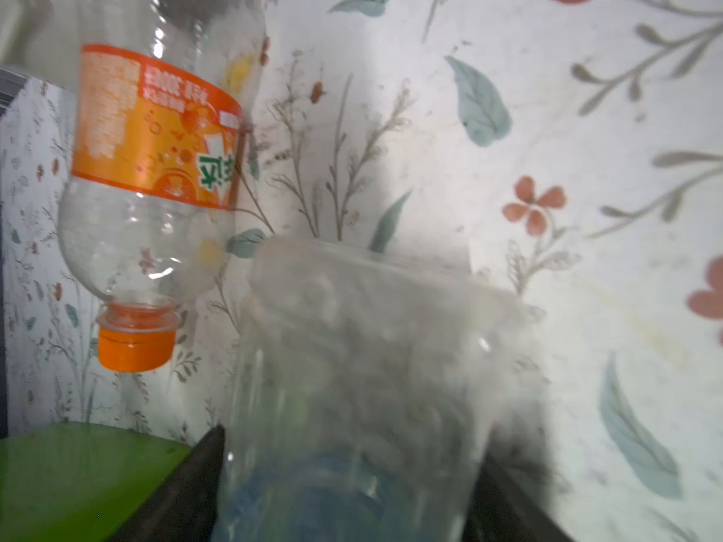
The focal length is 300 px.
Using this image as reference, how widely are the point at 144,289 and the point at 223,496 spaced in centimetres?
7.9

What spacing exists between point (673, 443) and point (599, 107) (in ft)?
0.260

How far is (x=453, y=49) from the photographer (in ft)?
0.331

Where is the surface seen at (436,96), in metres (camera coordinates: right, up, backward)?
(0.024, 0.054, -0.103)

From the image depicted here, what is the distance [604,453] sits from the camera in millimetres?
84

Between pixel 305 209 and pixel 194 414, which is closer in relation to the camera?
pixel 305 209

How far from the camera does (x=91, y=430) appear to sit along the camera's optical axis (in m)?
0.204

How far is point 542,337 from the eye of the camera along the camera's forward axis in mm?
90

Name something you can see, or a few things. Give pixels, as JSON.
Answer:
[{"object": "blurred clear bottle", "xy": [370, 351]}]

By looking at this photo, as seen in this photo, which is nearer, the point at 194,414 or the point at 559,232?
the point at 559,232

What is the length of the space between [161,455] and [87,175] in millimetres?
135

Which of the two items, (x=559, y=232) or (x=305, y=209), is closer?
(x=559, y=232)

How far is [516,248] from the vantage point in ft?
0.306

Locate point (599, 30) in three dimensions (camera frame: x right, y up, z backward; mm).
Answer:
(61, 58, -85)

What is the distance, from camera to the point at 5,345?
13.54 inches

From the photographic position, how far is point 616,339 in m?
0.084

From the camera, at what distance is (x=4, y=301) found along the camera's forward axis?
12.72 inches

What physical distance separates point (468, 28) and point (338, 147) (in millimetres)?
54
